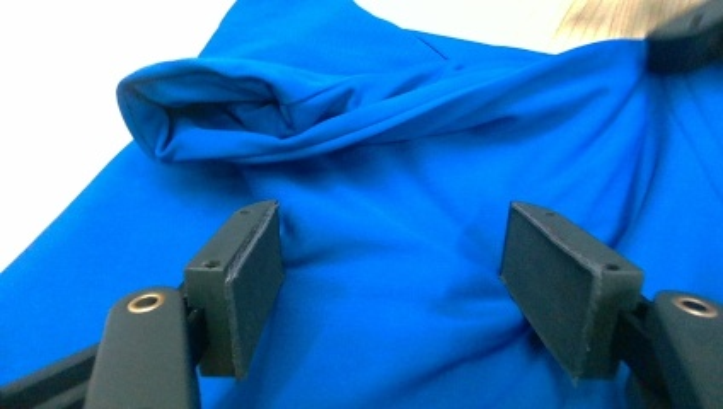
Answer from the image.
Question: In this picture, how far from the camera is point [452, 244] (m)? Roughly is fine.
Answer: 0.10 meters

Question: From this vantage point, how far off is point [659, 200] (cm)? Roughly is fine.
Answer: 10 centimeters

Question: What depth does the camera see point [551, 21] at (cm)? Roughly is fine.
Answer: 18 centimeters

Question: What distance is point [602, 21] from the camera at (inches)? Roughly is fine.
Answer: 7 inches

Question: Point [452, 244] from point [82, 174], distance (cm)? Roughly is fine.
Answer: 13 centimeters

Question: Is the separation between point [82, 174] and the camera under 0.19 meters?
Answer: yes

